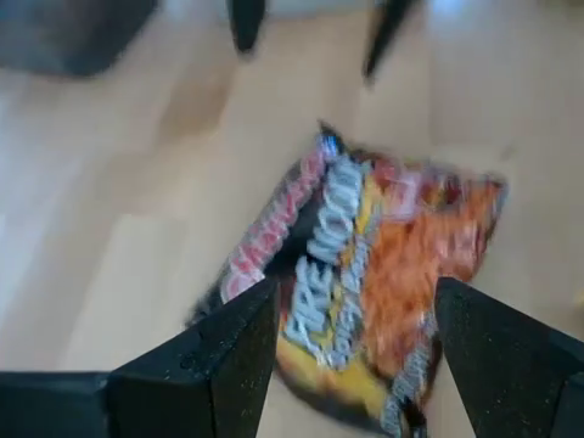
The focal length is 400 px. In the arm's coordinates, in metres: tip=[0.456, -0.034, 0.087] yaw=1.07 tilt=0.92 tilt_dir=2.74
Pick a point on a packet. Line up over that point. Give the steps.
Packet: at (377, 231)
Where the gripper would land: (364, 353)
Error right in the picture ≈ 0.010 m
Error up in the picture ≈ 0.051 m
Picture right, in the arm's axes = (cos(yaw), sin(yaw)) = (cos(1.07), sin(1.07)) = (0.480, 0.877)
Picture up, in the arm's axes = (-sin(yaw), cos(yaw)) = (-0.877, 0.480)
Move = error right × picture right + error up × picture up = 0.010 × (0.480, 0.877) + 0.051 × (-0.877, 0.480) = (-0.040, 0.033) m
Goal = tip + move = (0.456, -0.034) + (-0.040, 0.033) = (0.416, -0.001) m
Distance to move = √((-0.040)² + 0.033²) = 0.052 m
Lined up before the move (within 0.02 m)? 0.052 ≥ 0.02, so no
